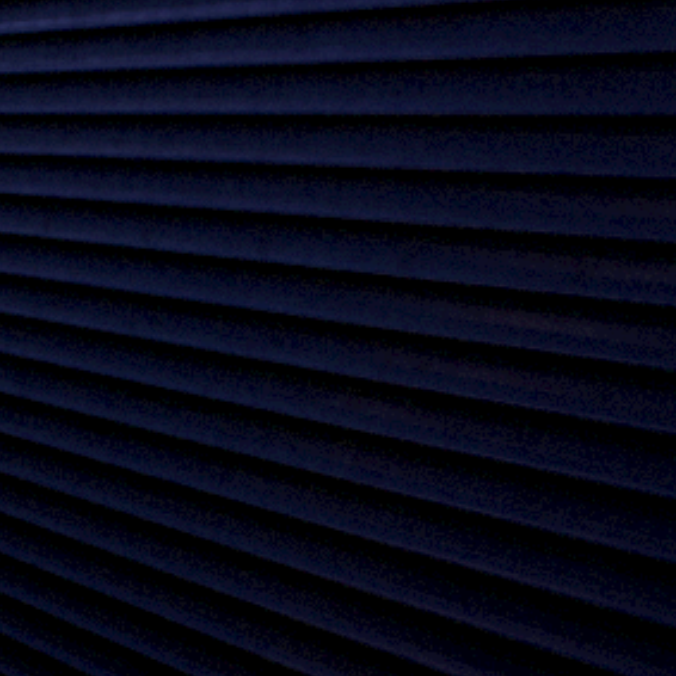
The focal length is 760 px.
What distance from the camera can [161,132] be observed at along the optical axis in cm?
236

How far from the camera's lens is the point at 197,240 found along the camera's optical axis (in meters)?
2.27

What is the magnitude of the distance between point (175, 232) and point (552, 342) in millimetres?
1133

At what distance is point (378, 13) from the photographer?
2.12 metres

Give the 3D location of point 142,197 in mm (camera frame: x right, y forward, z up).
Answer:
(-615, 2368, 429)

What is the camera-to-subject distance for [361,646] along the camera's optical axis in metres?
1.95

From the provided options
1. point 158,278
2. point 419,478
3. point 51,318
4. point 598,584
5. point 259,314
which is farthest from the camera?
point 51,318

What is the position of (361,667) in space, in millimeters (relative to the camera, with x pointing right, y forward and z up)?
(59, 1942, -865)

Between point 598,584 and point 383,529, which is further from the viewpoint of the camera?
point 383,529

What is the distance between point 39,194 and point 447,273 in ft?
4.71

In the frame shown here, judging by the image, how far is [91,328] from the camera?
2400mm

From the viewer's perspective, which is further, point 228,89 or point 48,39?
point 48,39

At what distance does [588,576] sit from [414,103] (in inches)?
48.4

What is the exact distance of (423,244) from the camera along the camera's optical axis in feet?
6.57

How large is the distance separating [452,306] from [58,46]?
5.33 feet

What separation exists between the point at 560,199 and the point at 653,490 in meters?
0.69

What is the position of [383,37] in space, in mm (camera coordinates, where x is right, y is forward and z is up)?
(104, 2106, 770)

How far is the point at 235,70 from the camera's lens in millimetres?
2278

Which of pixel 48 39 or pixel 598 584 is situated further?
pixel 48 39

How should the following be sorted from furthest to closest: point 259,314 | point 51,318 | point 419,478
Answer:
point 51,318
point 259,314
point 419,478

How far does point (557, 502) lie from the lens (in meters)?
1.81

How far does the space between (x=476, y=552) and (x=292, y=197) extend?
1063mm

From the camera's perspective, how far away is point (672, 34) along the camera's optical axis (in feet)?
6.03
